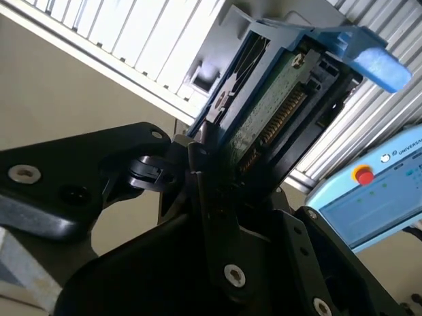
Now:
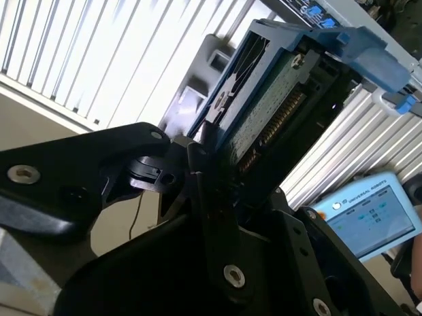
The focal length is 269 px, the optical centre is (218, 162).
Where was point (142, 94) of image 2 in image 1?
[176, 25]
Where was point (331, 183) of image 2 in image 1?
[377, 134]
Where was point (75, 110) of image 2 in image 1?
[99, 45]
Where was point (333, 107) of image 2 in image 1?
on the gripper
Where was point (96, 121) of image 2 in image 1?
[123, 59]
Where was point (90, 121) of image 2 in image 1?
[116, 58]
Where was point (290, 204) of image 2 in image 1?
[330, 160]
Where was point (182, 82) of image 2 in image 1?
[222, 9]
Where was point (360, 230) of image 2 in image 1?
[407, 188]
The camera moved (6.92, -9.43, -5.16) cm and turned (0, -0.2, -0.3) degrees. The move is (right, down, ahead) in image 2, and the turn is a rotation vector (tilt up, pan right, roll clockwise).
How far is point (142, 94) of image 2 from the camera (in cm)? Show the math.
In image 1: (176, 25)
Lens distortion: small
With the camera's turn undone = (176, 25) rotated by (0, 0.2, 0.3) degrees = (178, 25)
Shift in y = 25 - 94 = -69 px
Pixels from centre = 25 - 162 = -137 px
Depth = (focal length × move down - pixels from centre × move ahead) / shift = (269 × (-9.43) - (-137) × (-5.16)) / (-69) = (-2536.67 - 706.92) / (-69) = -3243.59 / (-69) = 47.0 cm
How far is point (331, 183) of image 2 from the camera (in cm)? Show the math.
In image 1: (377, 134)
Lens distortion: small
With the camera's turn undone = (377, 134) rotated by (0, 0.2, 0.3) degrees = (378, 135)
Shift in y = 135 - 183 = -48 px
Pixels from centre = 135 - 162 = -27 px
Depth = (focal length × move down - pixels from centre × move ahead) / shift = (269 × (-9.43) - (-27) × (-5.16)) / (-48) = (-2536.67 - 139.32) / (-48) = -2675.99 / (-48) = 55.7 cm
